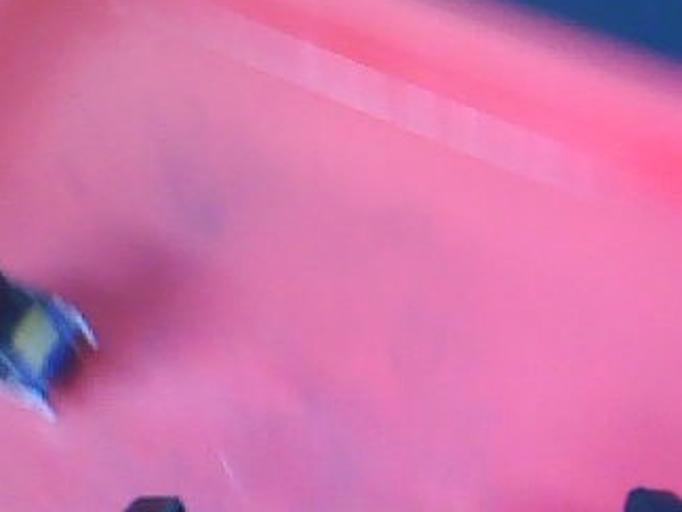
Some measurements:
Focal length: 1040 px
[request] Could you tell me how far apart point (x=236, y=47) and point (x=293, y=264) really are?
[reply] It comes to 0.090 meters.
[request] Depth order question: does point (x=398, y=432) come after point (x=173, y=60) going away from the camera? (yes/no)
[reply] No.
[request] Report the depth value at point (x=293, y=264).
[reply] Maybe 0.353 meters.
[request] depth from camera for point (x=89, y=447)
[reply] Close to 0.335 meters.
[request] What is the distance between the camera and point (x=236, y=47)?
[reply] Around 0.389 meters.
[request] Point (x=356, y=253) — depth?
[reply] Roughly 0.351 meters from the viewpoint.
